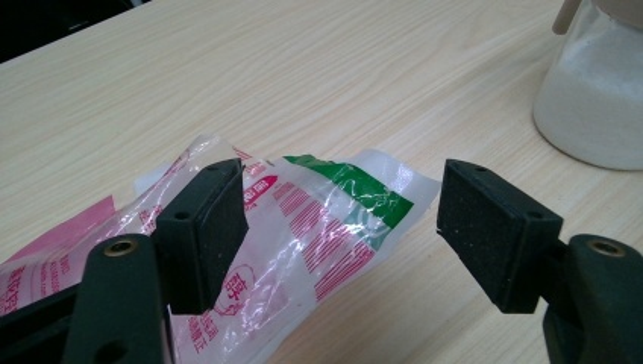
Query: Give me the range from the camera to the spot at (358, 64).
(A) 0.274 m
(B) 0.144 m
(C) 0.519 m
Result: (A)
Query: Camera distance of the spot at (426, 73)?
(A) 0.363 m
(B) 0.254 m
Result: (B)
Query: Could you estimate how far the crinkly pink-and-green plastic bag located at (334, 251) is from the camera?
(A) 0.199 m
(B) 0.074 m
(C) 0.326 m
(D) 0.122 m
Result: (D)
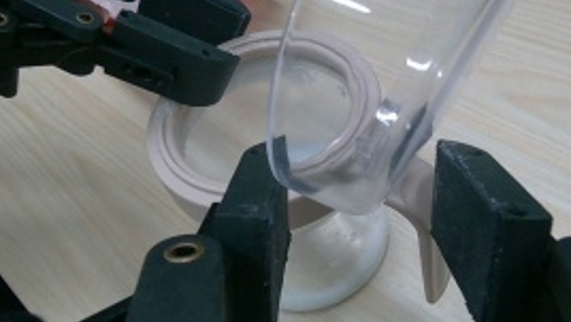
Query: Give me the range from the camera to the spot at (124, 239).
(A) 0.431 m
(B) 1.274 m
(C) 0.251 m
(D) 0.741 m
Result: (C)
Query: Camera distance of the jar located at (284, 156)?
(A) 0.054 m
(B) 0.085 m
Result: (B)
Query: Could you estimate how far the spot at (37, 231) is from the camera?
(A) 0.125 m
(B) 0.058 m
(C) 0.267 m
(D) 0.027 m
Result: (C)
